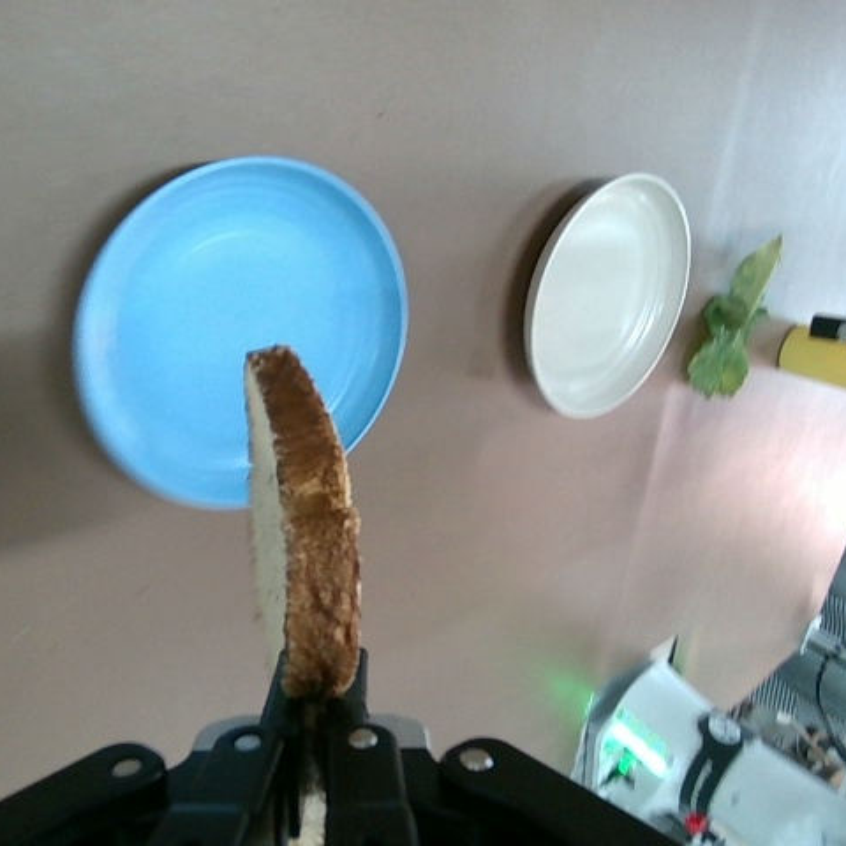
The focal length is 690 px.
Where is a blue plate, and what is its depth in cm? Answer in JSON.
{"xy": [238, 326], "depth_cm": 39.0}
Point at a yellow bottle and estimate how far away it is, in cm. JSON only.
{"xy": [839, 349], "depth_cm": 78.9}
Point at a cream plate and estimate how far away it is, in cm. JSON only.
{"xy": [608, 291], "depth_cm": 58.4}
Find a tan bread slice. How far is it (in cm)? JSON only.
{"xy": [304, 529], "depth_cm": 14.9}
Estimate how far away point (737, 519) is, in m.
0.944
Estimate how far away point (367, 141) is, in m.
0.406
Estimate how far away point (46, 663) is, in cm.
40.2
